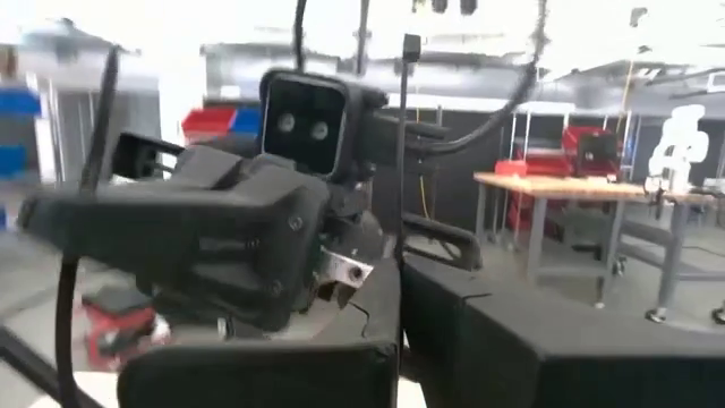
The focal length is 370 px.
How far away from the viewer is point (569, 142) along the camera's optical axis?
13.137 ft

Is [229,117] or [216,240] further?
[229,117]

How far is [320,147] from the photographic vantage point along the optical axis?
0.176m

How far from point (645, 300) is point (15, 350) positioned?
12.480 ft

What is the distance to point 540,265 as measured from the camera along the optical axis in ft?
8.912

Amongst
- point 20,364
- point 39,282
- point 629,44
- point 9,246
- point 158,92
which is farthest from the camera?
point 158,92

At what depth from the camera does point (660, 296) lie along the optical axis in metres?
2.710

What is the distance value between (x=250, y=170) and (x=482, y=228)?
4.115 metres

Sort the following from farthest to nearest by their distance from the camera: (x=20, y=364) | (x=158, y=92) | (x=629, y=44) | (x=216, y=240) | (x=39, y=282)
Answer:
(x=158, y=92) > (x=629, y=44) > (x=39, y=282) > (x=20, y=364) > (x=216, y=240)

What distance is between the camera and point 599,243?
3063mm

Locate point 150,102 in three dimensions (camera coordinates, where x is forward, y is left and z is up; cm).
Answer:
(450.2, 265.2, 128.8)

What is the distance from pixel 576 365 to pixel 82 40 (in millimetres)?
5371

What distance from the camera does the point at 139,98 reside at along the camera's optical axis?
14.716 feet

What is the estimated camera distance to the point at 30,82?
341.9 centimetres

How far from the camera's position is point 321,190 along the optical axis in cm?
14.2

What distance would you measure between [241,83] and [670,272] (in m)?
4.655

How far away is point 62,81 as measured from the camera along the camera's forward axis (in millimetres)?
3969

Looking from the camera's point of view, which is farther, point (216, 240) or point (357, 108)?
point (357, 108)

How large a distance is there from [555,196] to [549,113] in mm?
2342

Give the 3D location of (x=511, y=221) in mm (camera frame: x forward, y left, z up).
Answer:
(4084, -1645, -167)

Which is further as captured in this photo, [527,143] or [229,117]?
[527,143]

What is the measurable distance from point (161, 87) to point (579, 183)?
473.7 cm

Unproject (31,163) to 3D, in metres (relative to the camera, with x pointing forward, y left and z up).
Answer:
(3.549, 3.259, 0.419)
